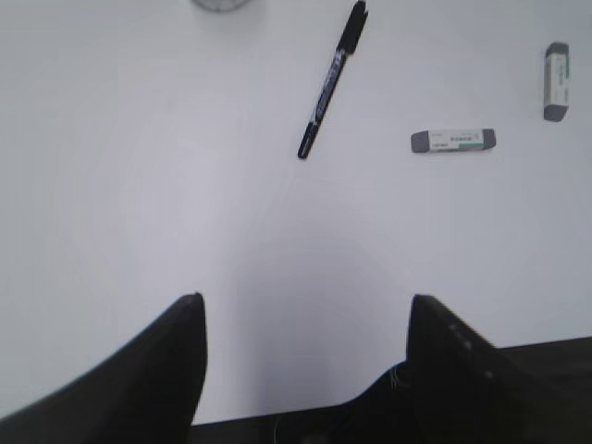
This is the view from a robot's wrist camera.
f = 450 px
**Suppose two grippers wait at opposite side edges of the image. Which one, right or left, has the longer reach to the eraser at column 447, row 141?**
Left

**Which side of the frame should the arm head for if it wants to avoid the eraser: left or right?**
Left

